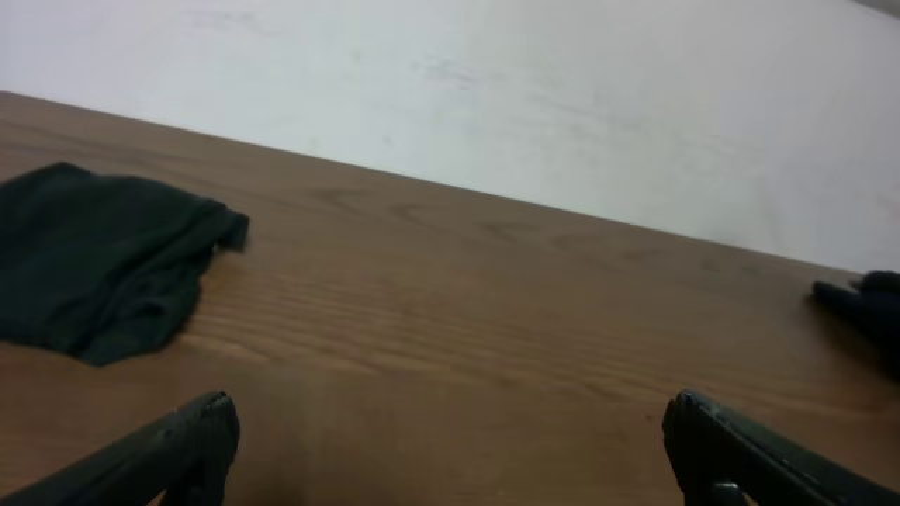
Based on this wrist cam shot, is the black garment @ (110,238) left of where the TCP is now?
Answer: yes
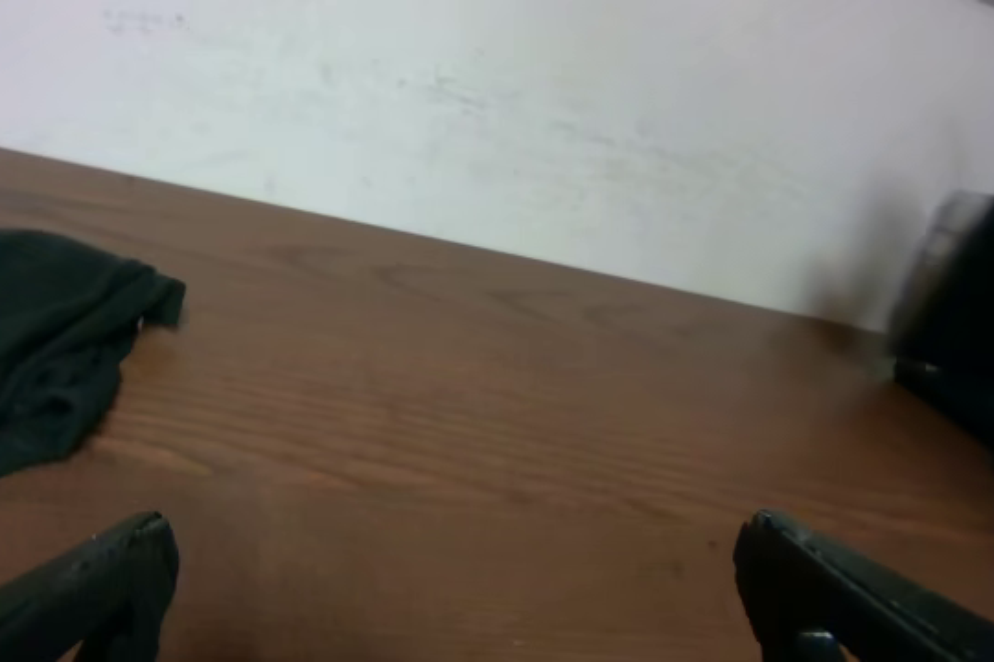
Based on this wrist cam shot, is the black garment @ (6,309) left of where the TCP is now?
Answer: yes
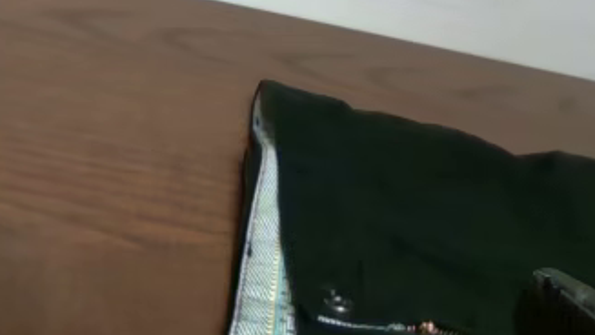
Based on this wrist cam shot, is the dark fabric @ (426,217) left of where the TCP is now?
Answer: no
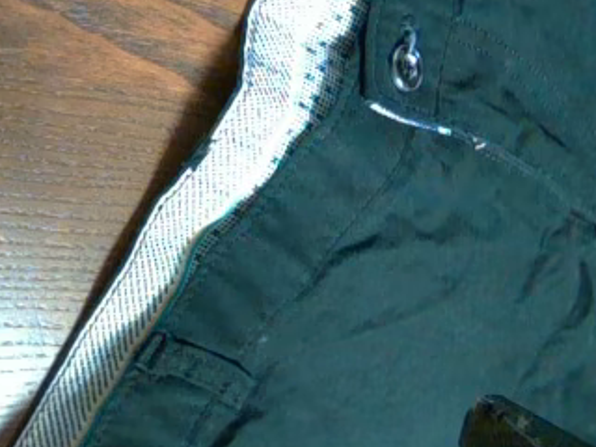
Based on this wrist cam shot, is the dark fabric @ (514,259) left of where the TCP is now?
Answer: no
